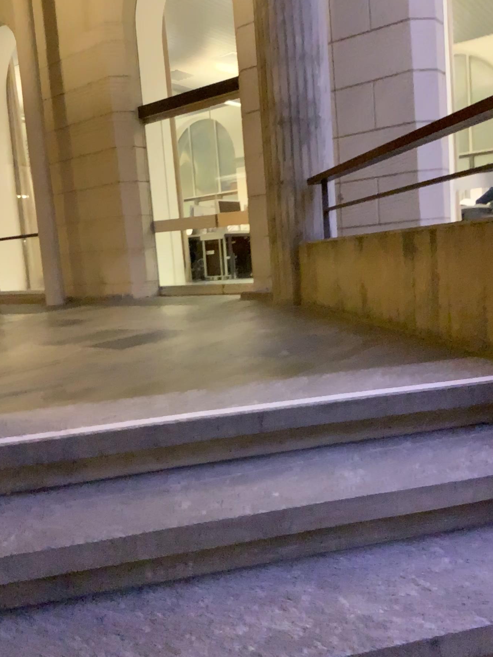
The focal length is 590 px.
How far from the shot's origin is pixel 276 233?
4.57 m

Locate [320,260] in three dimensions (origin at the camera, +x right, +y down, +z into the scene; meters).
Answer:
(0.50, -0.46, 3.97)

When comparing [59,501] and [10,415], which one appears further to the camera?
[10,415]

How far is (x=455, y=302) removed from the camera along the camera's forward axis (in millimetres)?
2413

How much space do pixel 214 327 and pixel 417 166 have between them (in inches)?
93.3

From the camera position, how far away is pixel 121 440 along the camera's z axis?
65.0 inches

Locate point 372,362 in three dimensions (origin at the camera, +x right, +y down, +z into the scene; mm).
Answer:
(476, 131, 2233)

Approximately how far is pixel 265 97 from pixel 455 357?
9.71 ft

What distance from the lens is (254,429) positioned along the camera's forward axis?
5.73 ft

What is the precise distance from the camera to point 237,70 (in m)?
4.57

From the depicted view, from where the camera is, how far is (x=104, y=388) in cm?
211

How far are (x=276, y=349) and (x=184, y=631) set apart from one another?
1.57 meters

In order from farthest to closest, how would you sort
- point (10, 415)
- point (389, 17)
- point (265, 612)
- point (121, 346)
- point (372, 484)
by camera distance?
point (389, 17) → point (121, 346) → point (10, 415) → point (372, 484) → point (265, 612)

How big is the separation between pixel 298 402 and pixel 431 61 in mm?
3906

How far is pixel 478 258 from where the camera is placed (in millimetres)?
2252

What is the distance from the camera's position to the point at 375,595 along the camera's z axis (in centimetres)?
130

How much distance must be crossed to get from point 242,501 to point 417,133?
6.13 ft

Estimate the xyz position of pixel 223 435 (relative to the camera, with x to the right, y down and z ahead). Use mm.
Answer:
(-67, 310, 1724)

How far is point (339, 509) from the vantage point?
1.46 meters

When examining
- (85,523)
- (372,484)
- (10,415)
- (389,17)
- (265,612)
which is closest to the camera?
(265,612)

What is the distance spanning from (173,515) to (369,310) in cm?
207

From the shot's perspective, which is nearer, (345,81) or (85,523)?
(85,523)

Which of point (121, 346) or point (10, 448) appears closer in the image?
point (10, 448)
